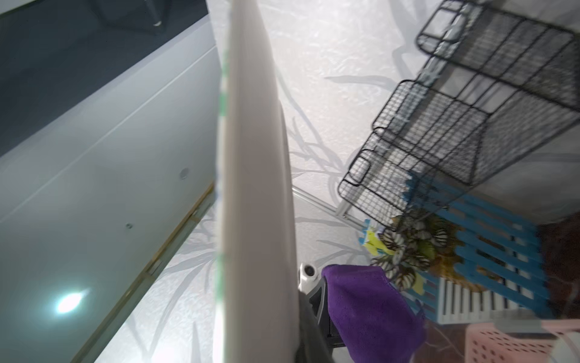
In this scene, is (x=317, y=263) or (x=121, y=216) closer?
(x=317, y=263)

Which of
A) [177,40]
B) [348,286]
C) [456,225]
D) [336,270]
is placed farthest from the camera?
[177,40]

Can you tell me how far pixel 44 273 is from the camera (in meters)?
1.434

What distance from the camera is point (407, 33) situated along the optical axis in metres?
0.377

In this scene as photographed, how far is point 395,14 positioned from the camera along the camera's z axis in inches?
14.51

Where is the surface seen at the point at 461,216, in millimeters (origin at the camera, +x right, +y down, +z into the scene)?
(420, 74, 479)

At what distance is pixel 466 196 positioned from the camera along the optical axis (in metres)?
0.505

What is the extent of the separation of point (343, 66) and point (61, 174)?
1779mm

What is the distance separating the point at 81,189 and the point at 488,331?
6.926 feet

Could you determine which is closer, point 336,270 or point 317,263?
point 336,270

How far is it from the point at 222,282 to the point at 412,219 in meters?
0.508

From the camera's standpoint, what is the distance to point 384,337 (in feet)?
0.811

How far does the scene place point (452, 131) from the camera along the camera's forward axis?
43.5 cm

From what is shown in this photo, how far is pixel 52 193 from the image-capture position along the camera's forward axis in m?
1.297

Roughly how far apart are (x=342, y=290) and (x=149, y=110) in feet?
6.311

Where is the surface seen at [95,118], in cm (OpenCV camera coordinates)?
(-124.9, -40.0, 135.3)

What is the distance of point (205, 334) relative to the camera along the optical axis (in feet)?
2.456
